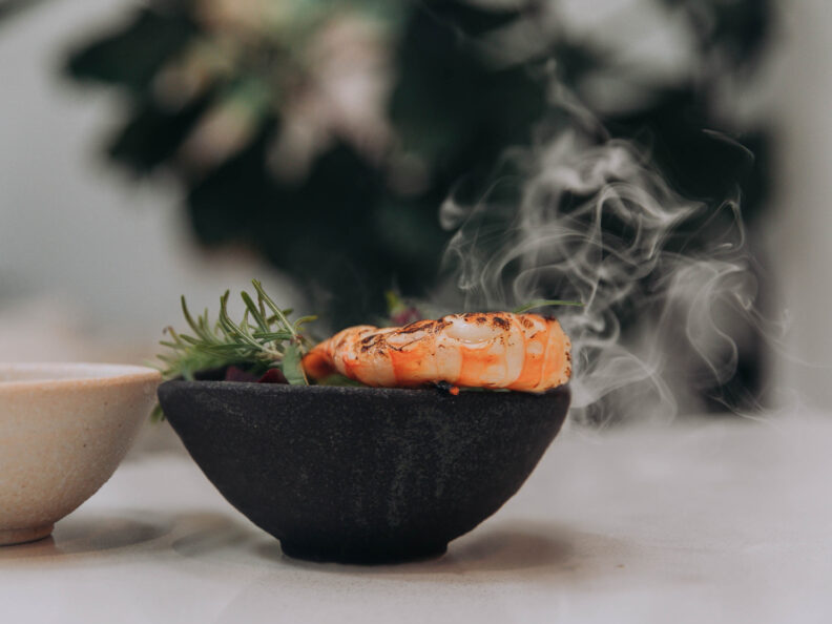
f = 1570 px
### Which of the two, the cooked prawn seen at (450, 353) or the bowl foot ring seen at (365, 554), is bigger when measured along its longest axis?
the cooked prawn

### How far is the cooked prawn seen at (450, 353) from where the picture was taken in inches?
15.3 inches

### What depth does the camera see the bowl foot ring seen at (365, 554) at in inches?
16.6 inches

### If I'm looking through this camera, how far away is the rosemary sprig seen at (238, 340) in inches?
17.2 inches

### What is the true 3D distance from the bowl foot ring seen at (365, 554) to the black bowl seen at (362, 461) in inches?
1.3 inches

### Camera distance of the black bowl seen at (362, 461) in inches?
15.8 inches

